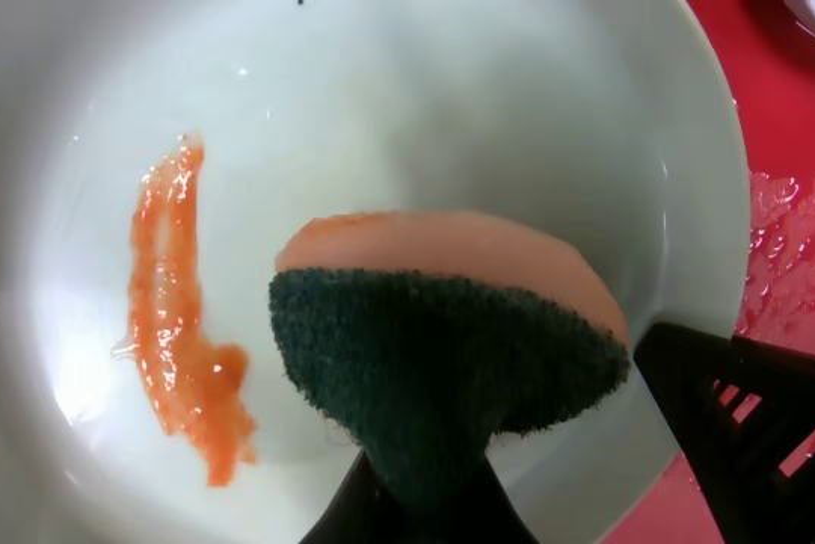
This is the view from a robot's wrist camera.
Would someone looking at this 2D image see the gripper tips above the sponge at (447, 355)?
no
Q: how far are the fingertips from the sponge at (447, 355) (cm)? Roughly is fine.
3 cm
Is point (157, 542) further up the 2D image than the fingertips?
no
